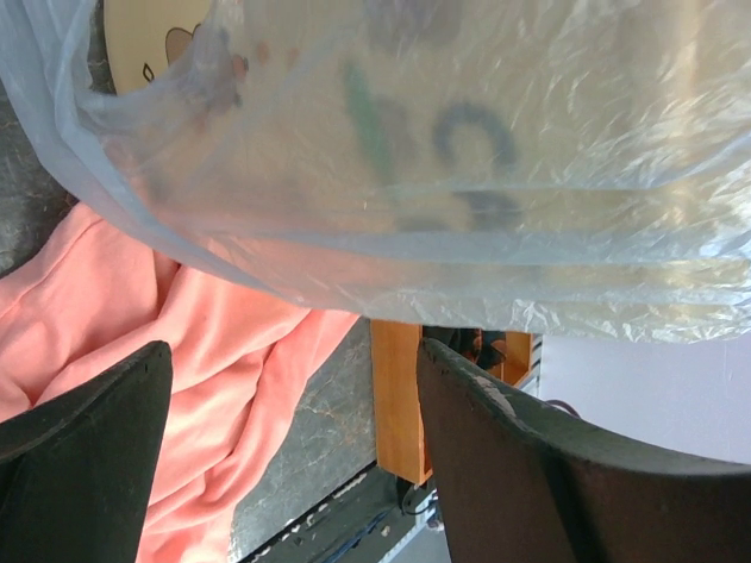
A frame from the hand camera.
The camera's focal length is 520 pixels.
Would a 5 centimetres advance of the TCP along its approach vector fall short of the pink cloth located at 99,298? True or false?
True.
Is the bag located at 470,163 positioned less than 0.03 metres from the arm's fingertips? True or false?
False.
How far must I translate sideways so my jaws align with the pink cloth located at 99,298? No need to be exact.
Roughly 0.09 metres left for the pink cloth located at 99,298.
